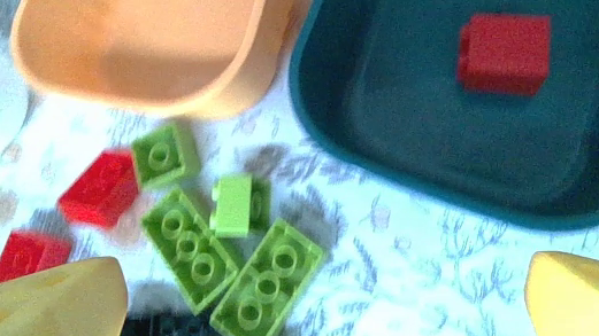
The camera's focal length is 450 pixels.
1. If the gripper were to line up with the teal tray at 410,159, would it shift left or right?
right
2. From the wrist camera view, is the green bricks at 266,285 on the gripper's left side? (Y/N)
Y
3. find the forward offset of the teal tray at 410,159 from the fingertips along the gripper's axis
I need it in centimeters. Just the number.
14.7
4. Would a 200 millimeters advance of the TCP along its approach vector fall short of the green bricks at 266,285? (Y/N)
N
